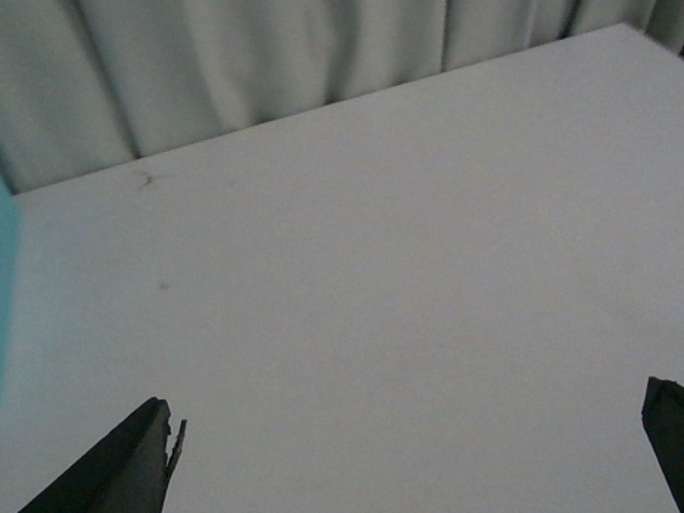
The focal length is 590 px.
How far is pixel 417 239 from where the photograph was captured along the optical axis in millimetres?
464

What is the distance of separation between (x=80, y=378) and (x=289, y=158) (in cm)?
26.3

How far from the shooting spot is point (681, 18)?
0.650 metres

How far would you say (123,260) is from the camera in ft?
1.557

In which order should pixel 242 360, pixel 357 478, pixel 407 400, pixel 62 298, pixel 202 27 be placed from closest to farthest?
pixel 357 478, pixel 407 400, pixel 242 360, pixel 62 298, pixel 202 27

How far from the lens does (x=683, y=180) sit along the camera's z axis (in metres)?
0.482

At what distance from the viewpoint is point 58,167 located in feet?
1.771

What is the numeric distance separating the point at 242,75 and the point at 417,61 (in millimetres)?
177

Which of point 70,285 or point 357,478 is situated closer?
point 357,478

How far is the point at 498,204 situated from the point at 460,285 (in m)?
0.093

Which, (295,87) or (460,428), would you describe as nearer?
(460,428)

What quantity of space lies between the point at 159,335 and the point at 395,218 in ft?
0.672

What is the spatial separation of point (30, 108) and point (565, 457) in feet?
1.583

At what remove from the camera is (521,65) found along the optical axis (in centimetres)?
61.7

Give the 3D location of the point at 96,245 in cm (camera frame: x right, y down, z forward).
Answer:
(-20.6, -0.9, 48.9)

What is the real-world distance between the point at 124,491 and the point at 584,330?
36.8 centimetres

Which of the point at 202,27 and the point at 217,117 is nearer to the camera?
the point at 202,27

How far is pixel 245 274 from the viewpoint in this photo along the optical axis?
453mm

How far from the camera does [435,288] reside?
430 millimetres

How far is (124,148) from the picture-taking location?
55.6cm

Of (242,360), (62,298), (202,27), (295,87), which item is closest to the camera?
(242,360)

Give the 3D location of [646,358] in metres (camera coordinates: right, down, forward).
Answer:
(0.195, 0.066, 0.375)

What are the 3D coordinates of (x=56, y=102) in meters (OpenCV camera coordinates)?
(-0.242, -0.131, 0.496)
